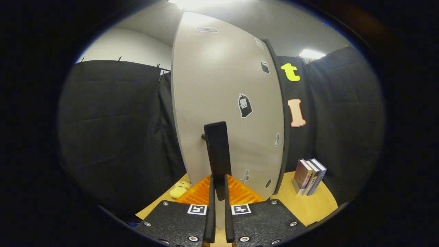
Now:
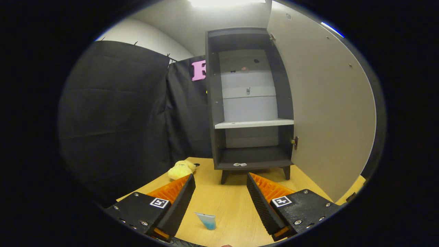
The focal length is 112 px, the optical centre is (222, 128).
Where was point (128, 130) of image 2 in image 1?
[131, 149]
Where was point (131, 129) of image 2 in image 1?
[133, 148]
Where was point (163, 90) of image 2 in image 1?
[157, 106]
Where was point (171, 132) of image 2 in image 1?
[168, 146]
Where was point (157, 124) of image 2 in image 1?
[155, 140]
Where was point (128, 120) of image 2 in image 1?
[130, 140]
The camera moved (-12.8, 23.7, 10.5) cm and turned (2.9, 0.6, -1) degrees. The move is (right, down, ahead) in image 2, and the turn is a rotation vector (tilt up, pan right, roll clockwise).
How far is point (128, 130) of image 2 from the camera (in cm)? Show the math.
Match in image 1: (131, 149)
Lens distortion: too large to triangulate
Depth by eye ~ 68.8 cm
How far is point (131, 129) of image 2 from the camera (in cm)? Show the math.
Match in image 1: (133, 148)
Lens distortion: too large to triangulate
Depth by eye ~ 71.4 cm
